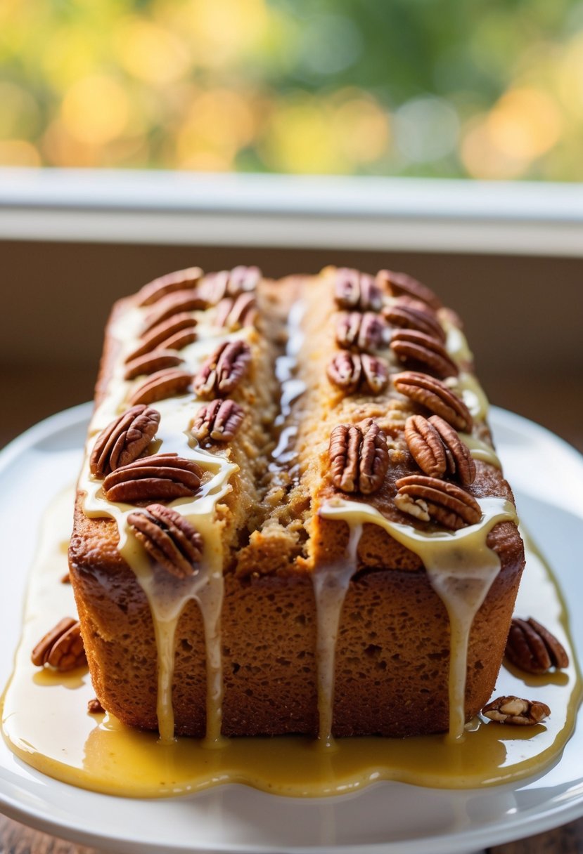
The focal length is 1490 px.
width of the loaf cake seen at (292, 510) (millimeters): 119
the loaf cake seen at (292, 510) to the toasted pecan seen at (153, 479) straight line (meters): 0.041
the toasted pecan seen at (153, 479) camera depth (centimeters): 40.5
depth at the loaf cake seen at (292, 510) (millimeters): 420
